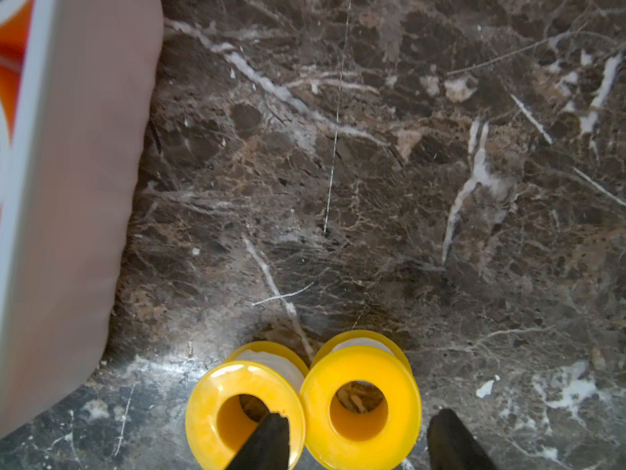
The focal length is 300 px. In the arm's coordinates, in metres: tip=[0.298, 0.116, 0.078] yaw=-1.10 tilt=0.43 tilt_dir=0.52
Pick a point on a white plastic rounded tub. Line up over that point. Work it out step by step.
White plastic rounded tub: pixel (94, 44)
Going straight down, the gripper lands at: (362, 369)
Offset right in the picture ~ -0.099 m
Offset up in the picture ~ 0.120 m
Picture right, in the arm's axes = (cos(yaw), sin(yaw)) = (cos(-1.10), sin(-1.10)) = (0.454, -0.891)
Picture up, in the arm's axes = (-sin(yaw), cos(yaw)) = (0.891, 0.454)
Move = offset right * picture right + offset up * picture up = -0.099 * (0.454, -0.891) + 0.120 * (0.891, 0.454) = (0.062, 0.143) m
Goal = tip + move = (0.298, 0.116) + (0.062, 0.143) = (0.360, 0.259) m
Length of the move = sqrt(0.062**2 + 0.143**2) = 0.156 m
Lined up before moving (within 0.02 m)? 0.156 >= 0.02, so no
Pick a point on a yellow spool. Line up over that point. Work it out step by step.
Yellow spool: pixel (358, 444)
Going straight down, the gripper lands at: (362, 369)
Offset right in the picture ~ -0.002 m
Offset up in the picture ~ -0.034 m
Picture right, in the arm's axes = (cos(yaw), sin(yaw)) = (cos(-1.10), sin(-1.10)) = (0.454, -0.891)
Picture up, in the arm's axes = (-sin(yaw), cos(yaw)) = (0.891, 0.454)
Move = offset right * picture right + offset up * picture up = -0.002 * (0.454, -0.891) + (-0.034) * (0.891, 0.454) = (-0.031, -0.014) m
Goal = tip + move = (0.298, 0.116) + (-0.031, -0.014) = (0.267, 0.102) m
Length of the move = sqrt((-0.031)**2 + (-0.014)**2) = 0.034 m
Lined up before moving (within 0.02 m)? 0.034 >= 0.02, so no
